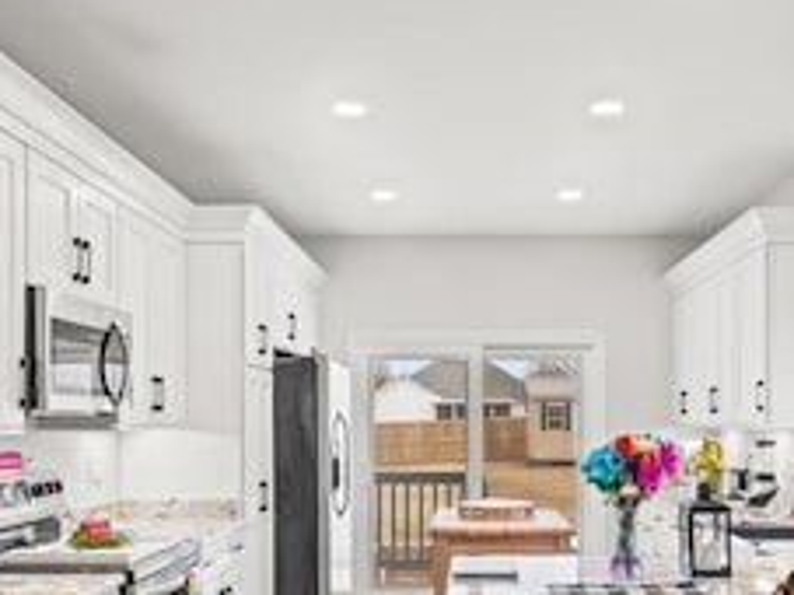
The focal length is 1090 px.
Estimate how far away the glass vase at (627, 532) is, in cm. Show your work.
Edges: (628, 486), (625, 577)
Real size ≈ 30.3 cm
Size in the image = √((628 − 625)² + (577 − 486)²) = 91 px
Distance = focal length × real size ÷ size in the image = 1090 × 30.3 ÷ 91 = 362.9 cm
